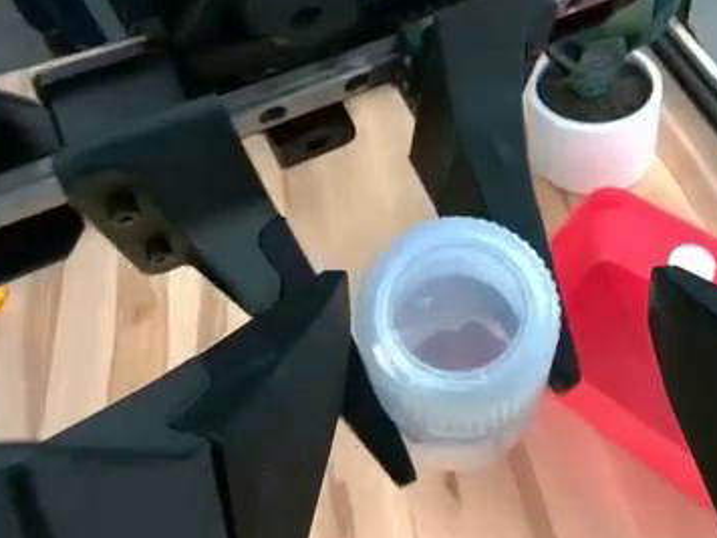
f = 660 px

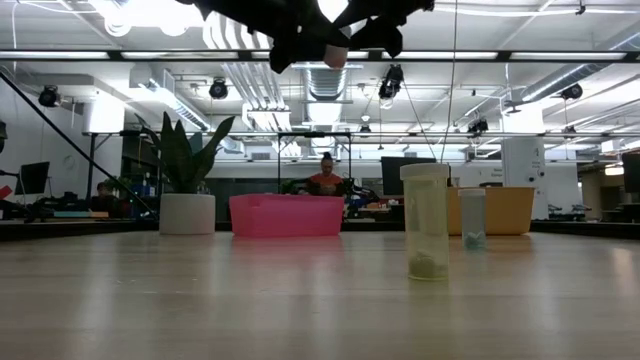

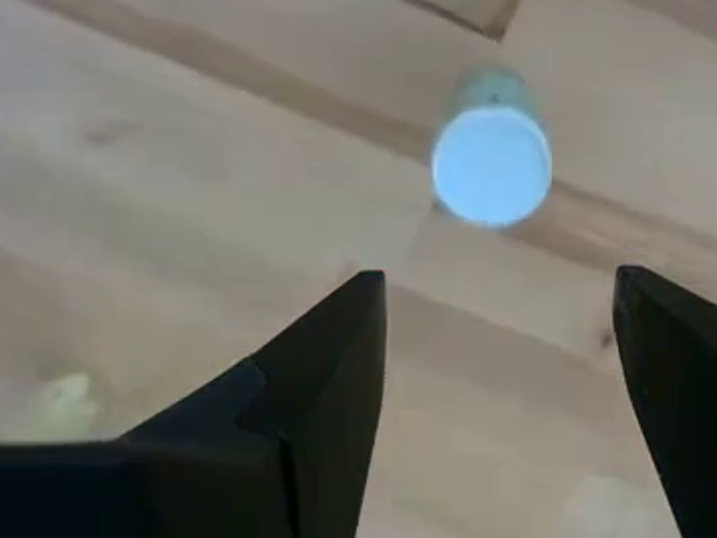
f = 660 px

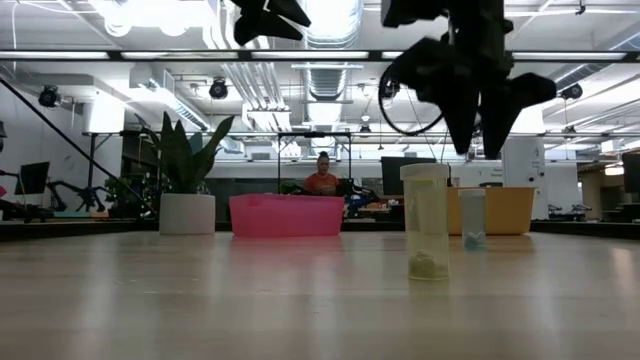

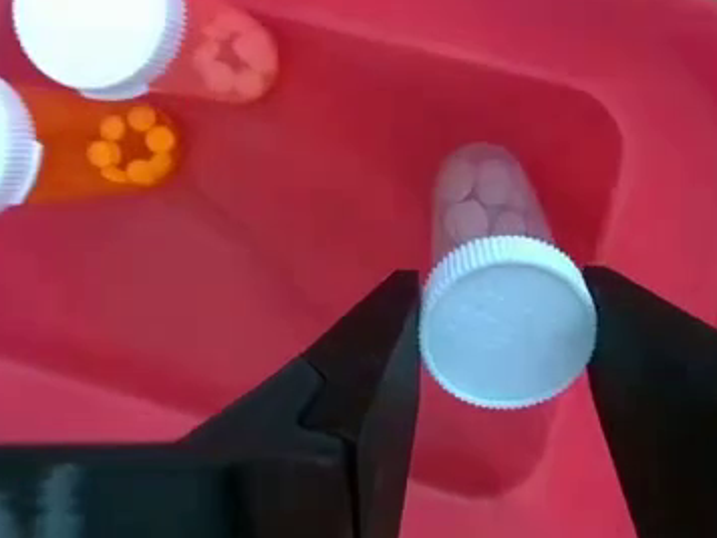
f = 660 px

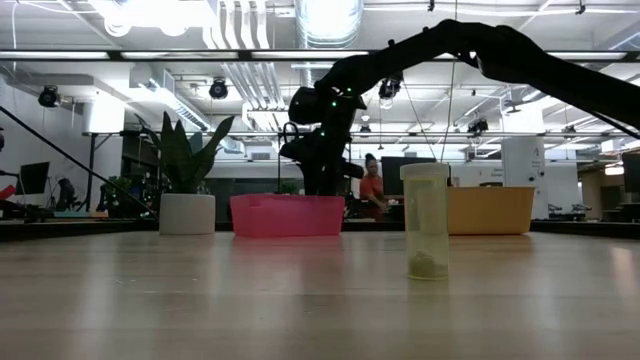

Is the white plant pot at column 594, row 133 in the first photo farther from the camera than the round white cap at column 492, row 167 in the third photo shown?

Yes.

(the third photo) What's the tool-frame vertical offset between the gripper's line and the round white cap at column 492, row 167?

1.1 centimetres up.

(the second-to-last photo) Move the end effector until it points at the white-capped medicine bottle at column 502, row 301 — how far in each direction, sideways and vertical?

0.3 centimetres left and 0.8 centimetres up.

